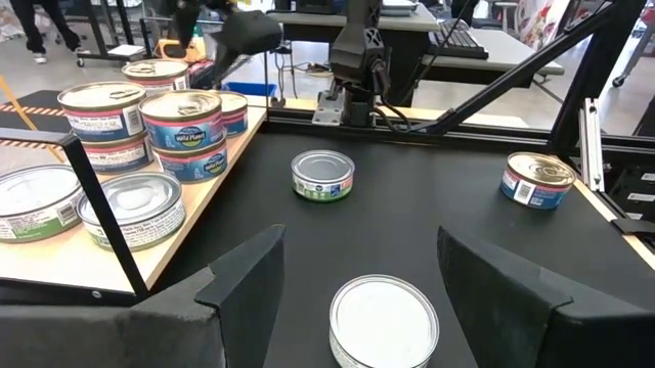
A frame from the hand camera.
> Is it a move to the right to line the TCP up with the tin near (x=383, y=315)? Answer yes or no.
yes
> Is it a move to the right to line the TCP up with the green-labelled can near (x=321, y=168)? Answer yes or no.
no
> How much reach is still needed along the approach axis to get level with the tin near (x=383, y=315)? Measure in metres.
0.117
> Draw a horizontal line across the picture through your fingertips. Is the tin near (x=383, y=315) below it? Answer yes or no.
yes
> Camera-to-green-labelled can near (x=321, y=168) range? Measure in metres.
0.448
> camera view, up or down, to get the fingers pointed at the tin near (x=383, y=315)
down
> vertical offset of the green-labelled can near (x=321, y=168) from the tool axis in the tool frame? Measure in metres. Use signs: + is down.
0.073
